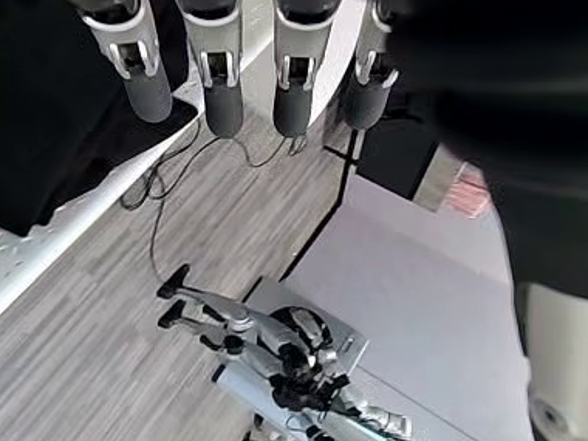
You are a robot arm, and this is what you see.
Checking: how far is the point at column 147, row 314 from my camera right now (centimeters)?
132.5 centimeters
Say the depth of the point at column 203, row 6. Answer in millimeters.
141 millimeters
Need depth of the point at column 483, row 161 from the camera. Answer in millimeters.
98 millimeters
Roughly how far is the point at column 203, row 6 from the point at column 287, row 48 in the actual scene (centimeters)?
2.9 centimeters
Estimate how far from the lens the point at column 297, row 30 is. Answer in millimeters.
146 millimeters
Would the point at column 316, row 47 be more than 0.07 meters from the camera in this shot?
yes
